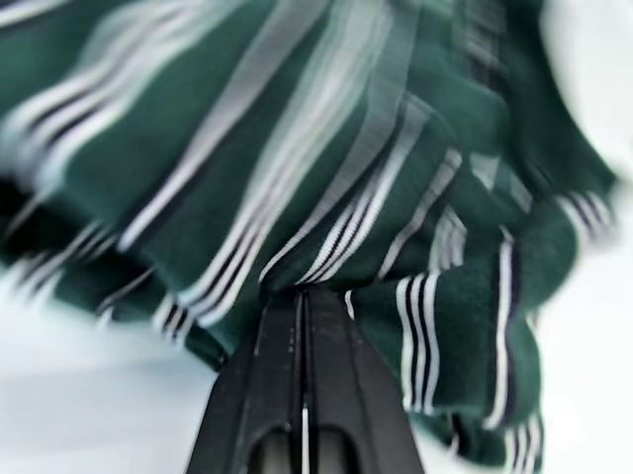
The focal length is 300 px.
<question>depth from camera for the spot at pixel 562,179
Give it in mm. No need to be exact. Leave out the unit.</question>
<answer>154</answer>
<question>Which has the larger distance to the camera, the spot at pixel 45,118 or the spot at pixel 329,316?</question>
<answer>spot at pixel 45,118</answer>
<question>For this photo, is the spot at pixel 485,216 or the spot at pixel 517,58 closer to the camera?</question>
<answer>spot at pixel 485,216</answer>
<question>quick check: the spot at pixel 420,393 or the spot at pixel 496,81 closer to cam?</question>
<answer>spot at pixel 420,393</answer>
<question>Estimate the true distance between the spot at pixel 562,179 and the spot at pixel 420,393. Give it in mm. No need to be exact. Leave out the unit.</question>
<answer>140</answer>
